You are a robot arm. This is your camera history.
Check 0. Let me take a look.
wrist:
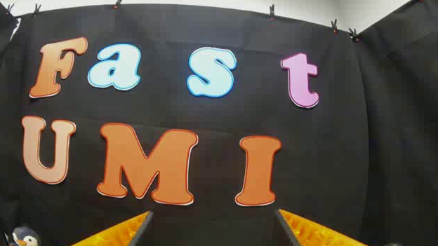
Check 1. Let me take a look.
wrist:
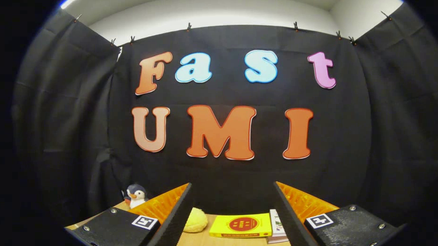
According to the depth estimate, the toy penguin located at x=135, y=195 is 60 centimetres from the camera.
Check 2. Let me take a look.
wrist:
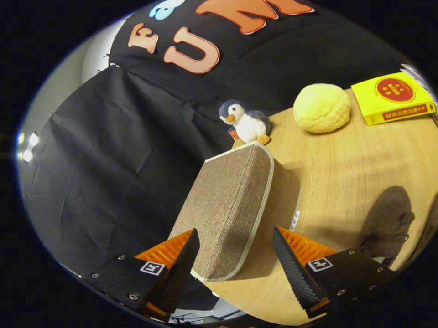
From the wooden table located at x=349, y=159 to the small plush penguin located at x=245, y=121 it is 37 centimetres.
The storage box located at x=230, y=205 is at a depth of 20 centimetres.
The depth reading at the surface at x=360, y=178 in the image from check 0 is 94 centimetres.
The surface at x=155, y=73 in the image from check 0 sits 92 centimetres from the camera.
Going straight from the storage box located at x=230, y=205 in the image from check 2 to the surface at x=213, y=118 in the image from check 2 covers 86 centimetres.
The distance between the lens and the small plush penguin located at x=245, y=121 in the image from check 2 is 51 centimetres.
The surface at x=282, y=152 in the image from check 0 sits 91 centimetres from the camera.
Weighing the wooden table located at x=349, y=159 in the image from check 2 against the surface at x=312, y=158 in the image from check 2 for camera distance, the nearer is the wooden table located at x=349, y=159 in the image from check 2.
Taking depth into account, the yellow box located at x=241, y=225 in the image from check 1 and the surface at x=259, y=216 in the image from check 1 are 10 centimetres apart.
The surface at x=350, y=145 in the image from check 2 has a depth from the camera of 25 centimetres.
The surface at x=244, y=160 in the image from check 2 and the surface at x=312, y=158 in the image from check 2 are 22 centimetres apart.
